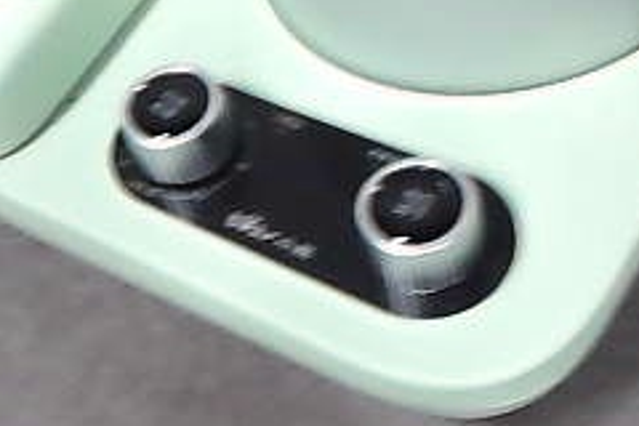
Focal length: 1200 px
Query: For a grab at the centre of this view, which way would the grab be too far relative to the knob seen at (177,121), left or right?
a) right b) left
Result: a)
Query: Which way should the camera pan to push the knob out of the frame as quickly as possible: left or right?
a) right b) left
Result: a)
